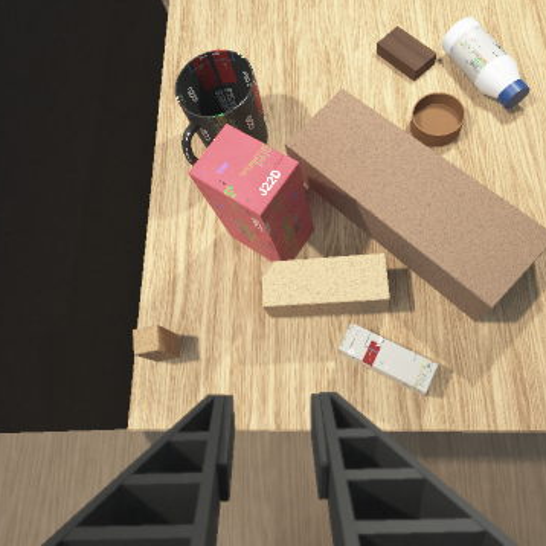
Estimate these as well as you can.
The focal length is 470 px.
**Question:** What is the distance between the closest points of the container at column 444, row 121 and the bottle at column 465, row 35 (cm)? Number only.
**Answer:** 3.0

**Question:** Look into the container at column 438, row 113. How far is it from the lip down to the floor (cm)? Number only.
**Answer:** 1.8

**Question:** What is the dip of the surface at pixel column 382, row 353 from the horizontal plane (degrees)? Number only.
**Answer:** 0

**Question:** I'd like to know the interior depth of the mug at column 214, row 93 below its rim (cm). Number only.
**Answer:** 9.5

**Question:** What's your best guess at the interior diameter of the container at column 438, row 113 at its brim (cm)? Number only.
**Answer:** 5.3

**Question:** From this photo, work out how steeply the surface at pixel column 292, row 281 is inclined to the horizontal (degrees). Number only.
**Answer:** 0

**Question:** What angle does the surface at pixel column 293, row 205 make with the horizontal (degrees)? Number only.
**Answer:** 90

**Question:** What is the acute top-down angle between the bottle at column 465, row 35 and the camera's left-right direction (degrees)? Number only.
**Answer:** 63

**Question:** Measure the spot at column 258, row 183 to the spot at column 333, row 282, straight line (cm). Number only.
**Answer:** 12.5

